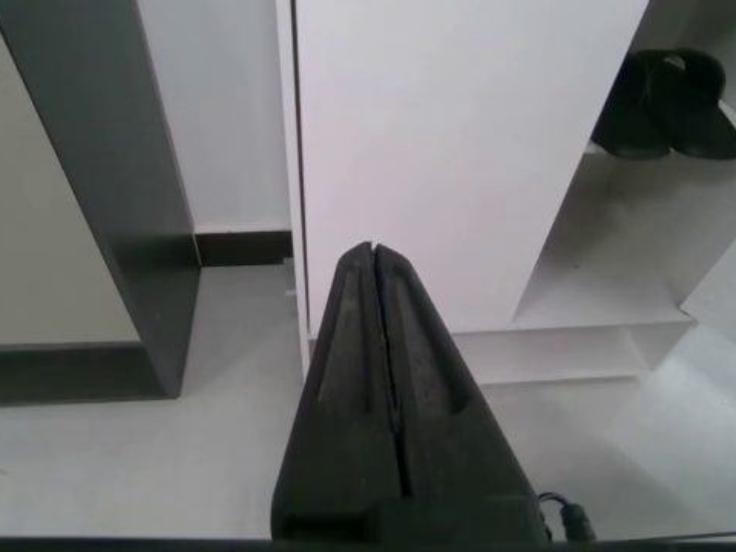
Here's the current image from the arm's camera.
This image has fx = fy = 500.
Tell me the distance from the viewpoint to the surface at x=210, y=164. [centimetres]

~67.8 centimetres.

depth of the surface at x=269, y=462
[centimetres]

~58.8 centimetres.

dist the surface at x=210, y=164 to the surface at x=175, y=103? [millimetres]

~94 millimetres.

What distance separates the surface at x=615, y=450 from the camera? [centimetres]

~64.7 centimetres.

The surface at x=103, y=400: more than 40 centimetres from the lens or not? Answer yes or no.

Yes.

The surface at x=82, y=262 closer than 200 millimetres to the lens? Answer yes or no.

No.

